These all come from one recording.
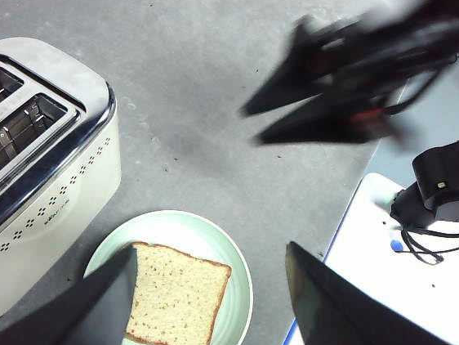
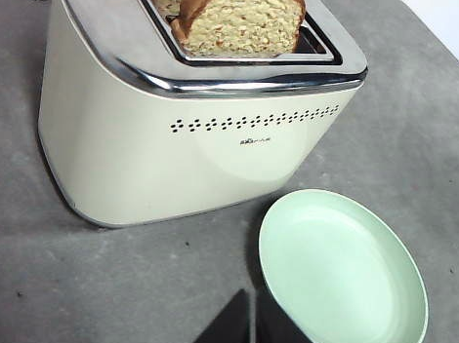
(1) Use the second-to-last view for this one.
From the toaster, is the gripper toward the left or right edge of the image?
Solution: right
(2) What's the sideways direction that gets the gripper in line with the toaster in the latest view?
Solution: left
